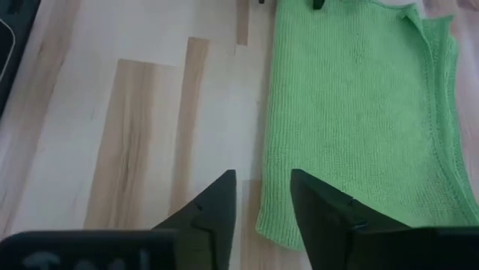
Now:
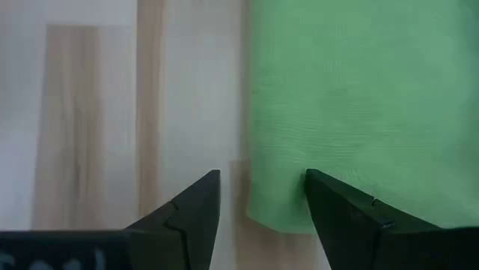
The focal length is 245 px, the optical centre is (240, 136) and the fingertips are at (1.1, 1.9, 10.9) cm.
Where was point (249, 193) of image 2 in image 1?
[258, 209]
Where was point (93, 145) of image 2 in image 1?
[141, 154]
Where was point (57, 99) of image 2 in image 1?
[117, 115]
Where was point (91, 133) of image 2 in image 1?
[140, 144]
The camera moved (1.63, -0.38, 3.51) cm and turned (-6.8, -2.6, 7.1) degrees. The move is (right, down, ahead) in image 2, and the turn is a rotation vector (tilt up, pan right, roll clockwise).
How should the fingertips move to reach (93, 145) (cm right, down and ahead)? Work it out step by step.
Match in image 1: (141, 154)
Lens distortion: small
Without the rotation = (141, 154) rotated by (6.8, 2.6, -7.1) degrees = (155, 136)
Shift in x = 155 - 93 = 62 px
Pixels from centre = 155 - 240 = -85 px
Depth = (focal length * move right - pixels from centre * move ahead) / shift = (245 * 1.63 - (-85) * 3.51) / 62 = (399.35 - (-298.35)) / 62 = 697.7 / 62 = 11.3 cm
Right of the camera = (x - centre x) * depth / focal length = (93 - 240) * 11.3 / 245 = -6.8 cm
Down from the camera = (y - centre y) * depth / focal length = (145 - 136) * 11.3 / 245 = 0.4 cm
Offset = (right, down, depth) - fingertips = (-6.8, 0.4, 11.3) - (1.1, 1.9, 10.9) = (-7.9, -1.5, 0.4) cm
Would the fingertips close on that exact spot? no
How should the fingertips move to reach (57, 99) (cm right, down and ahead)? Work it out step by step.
Match in image 1: (117, 115)
Lens distortion: small
Without the rotation = (117, 115) rotated by (6.8, 2.6, -7.1) degrees = (126, 101)
Shift in x = 126 - 57 = 69 px
Pixels from centre = 126 - 240 = -114 px
Depth = (focal length * move right - pixels from centre * move ahead) / shift = (245 * 1.63 - (-114) * 3.51) / 69 = (399.35 - (-400.14)) / 69 = 799.49 / 69 = 11.6 cm
Right of the camera = (x - centre x) * depth / focal length = (57 - 240) * 11.6 / 245 = -8.7 cm
Down from the camera = (y - centre y) * depth / focal length = (99 - 136) * 11.6 / 245 = -1.8 cm
Offset = (right, down, depth) - fingertips = (-8.7, -1.8, 11.6) - (1.1, 1.9, 10.9) = (-9.8, -3.7, 0.7) cm
Would the fingertips close on that exact spot? no
